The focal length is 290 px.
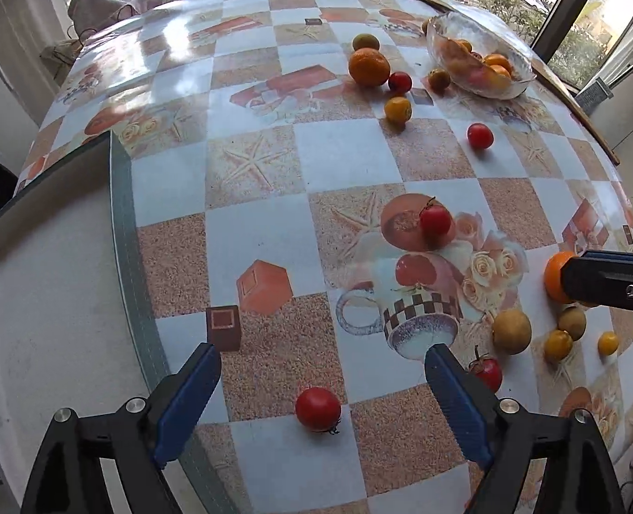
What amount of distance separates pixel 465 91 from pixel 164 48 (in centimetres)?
35.1

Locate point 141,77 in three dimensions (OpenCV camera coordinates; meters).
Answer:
(-0.192, -0.199, 0.226)

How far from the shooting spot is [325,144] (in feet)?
0.64

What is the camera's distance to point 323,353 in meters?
0.15

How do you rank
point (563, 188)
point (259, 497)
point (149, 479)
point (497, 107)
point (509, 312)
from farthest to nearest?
point (497, 107) > point (563, 188) > point (509, 312) > point (259, 497) > point (149, 479)

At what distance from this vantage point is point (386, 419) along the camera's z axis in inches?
5.39

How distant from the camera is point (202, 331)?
0.489 feet

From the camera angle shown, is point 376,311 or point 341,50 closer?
point 376,311

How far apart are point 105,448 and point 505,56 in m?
0.45

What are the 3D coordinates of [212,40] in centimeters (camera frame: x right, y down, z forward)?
(-12.2, -25.4, 24.8)

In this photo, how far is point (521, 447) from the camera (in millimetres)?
46

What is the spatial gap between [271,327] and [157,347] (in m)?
0.07

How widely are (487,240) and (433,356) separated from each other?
0.12m

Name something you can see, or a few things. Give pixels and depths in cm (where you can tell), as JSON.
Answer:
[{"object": "white tray", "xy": [54, 285]}, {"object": "red tomato", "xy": [318, 408], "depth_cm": 12.5}]

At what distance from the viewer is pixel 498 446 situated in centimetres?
5.1

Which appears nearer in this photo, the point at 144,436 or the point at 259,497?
the point at 144,436

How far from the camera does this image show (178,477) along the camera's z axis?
11.5 cm

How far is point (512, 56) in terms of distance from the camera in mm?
217
